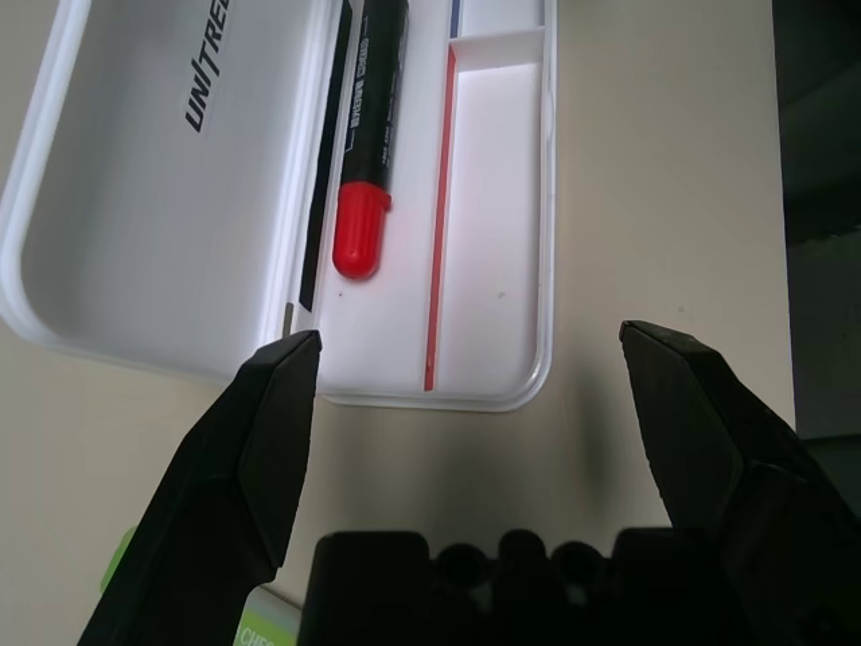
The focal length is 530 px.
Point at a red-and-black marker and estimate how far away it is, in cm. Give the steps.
Pixel: (363, 198)
Edges: (348, 136), (393, 141)
Span in pixels = sqrt((393 - 348)^2 + (141 - 136)^2) = 45 px
Actual span ≈ 1.6 cm
Depth = focal length * actual span / span in pixels = 530 * 1.6 / 45 = 18.8 cm
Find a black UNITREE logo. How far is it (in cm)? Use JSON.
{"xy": [205, 66], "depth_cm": 15.7}
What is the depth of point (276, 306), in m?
0.179
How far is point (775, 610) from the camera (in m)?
0.071
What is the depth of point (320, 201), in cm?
19.5
